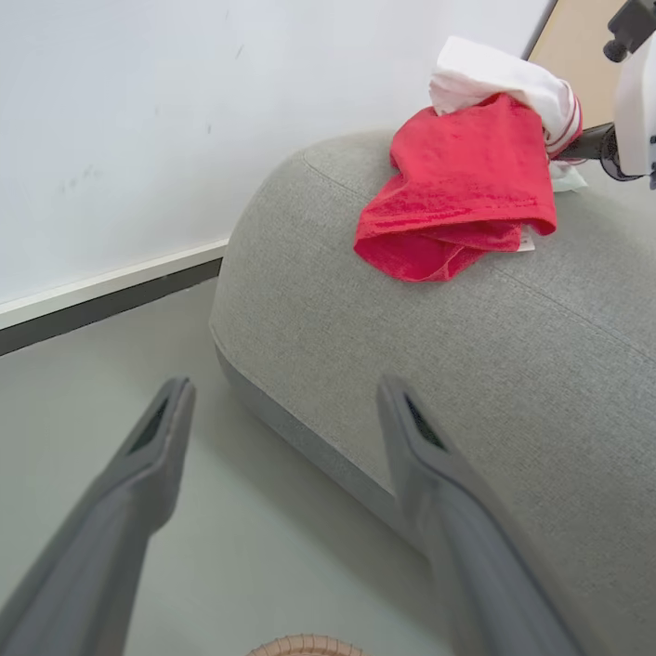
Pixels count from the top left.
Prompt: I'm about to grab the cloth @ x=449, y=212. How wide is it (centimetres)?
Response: About 13.1 centimetres

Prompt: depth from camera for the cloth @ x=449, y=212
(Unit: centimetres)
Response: About 31.4 centimetres

